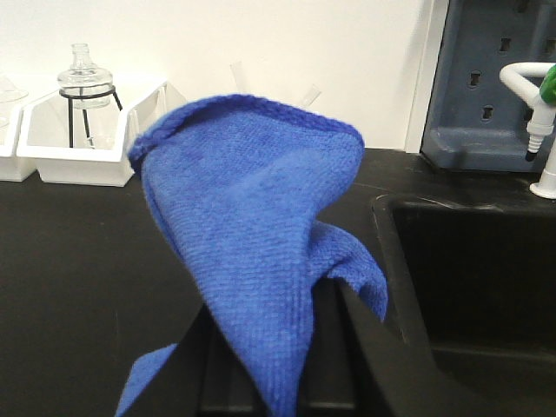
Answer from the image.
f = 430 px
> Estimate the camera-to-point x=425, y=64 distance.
Its depth is about 0.733 metres.
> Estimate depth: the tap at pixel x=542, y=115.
Close to 0.458 metres.
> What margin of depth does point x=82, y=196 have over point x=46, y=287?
Around 0.171 metres, I think.
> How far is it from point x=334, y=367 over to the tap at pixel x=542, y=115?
That's roughly 0.473 metres.
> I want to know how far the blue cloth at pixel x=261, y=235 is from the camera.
The camera is 0.102 metres from the blue cloth at pixel x=261, y=235.
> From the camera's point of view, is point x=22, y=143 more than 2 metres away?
no
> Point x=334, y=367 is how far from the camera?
Depth: 0.085 metres.
